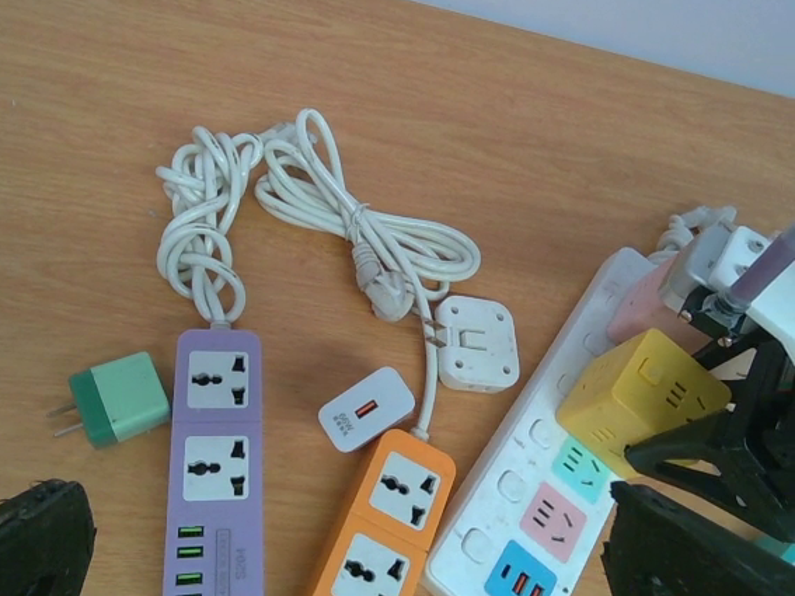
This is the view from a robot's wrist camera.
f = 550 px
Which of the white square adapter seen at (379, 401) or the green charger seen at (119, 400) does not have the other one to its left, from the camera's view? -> the green charger
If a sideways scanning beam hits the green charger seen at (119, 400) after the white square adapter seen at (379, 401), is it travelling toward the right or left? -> left
